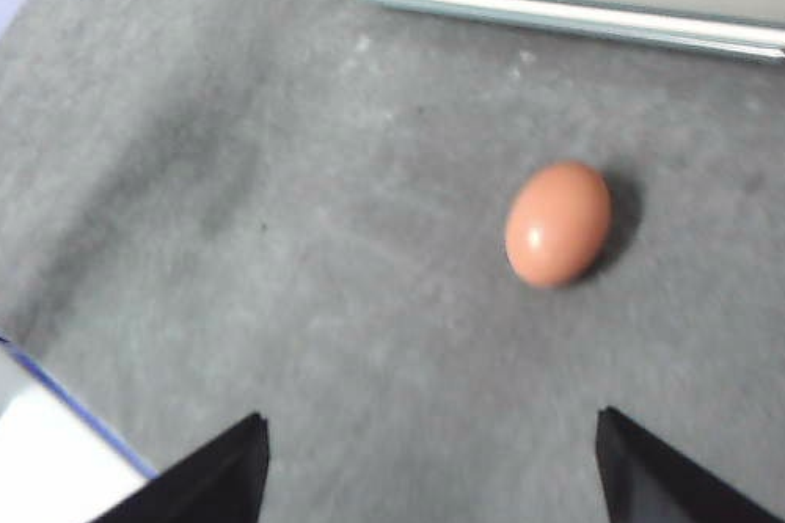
distance from fingertips to the egg: 196 mm
